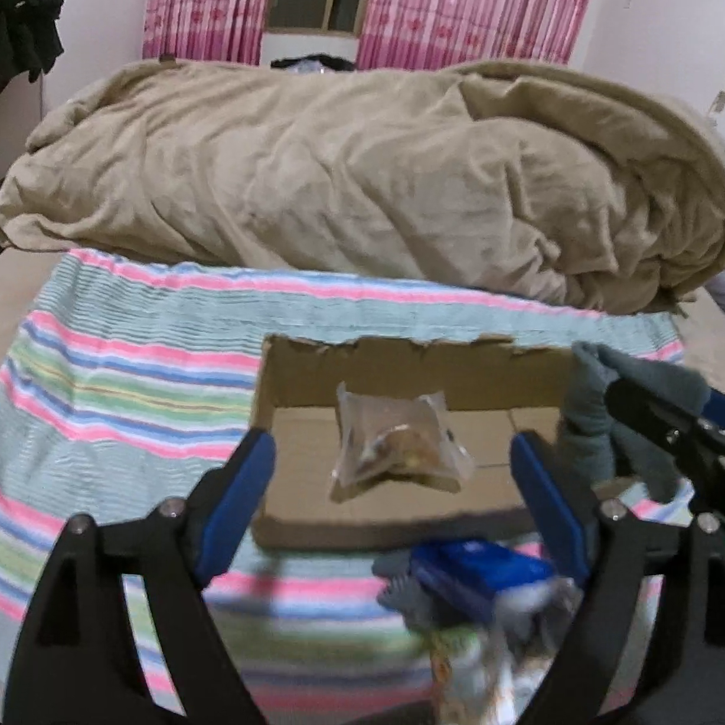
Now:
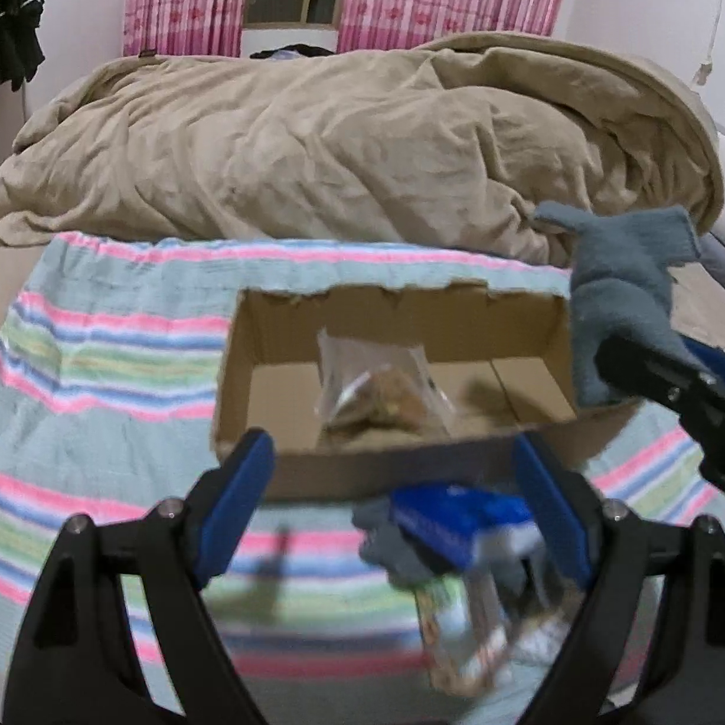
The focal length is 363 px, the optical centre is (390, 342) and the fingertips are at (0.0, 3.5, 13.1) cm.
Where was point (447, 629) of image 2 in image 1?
[458, 672]
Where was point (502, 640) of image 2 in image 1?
[508, 679]
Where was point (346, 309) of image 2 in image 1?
[372, 359]
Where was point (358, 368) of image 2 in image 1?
[379, 427]
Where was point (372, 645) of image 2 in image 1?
[386, 682]
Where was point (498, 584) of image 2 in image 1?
[507, 632]
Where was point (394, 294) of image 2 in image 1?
[422, 347]
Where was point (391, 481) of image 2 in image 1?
[412, 537]
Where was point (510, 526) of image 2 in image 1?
[525, 584]
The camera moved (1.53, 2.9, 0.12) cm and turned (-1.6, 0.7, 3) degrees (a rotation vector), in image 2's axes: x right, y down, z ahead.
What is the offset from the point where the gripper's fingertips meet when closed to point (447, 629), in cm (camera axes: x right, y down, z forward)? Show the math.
Same point in image 1: (458, 672)
Lens distortion: too large to triangulate
Depth by eye: about 12.0 cm
Right of the camera: about 2.5 cm
Down from the camera: about 12.5 cm
Offset = (right, down, depth) - fingertips = (2.5, 12.5, 12.0) - (0.0, 3.5, 13.1) = (2.5, 9.0, -1.1) cm
Between the fingers? no
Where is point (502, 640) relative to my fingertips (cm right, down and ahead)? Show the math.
Same point in image 1: (508, 679)
Lens distortion: too large to triangulate
Depth by eye: about 11.2 cm
Right of the camera: about 4.9 cm
Down from the camera: about 13.0 cm
Offset = (right, down, depth) - fingertips = (4.9, 13.0, 11.2) - (0.0, 3.5, 13.1) = (4.9, 9.5, -1.9) cm
Between the fingers? no
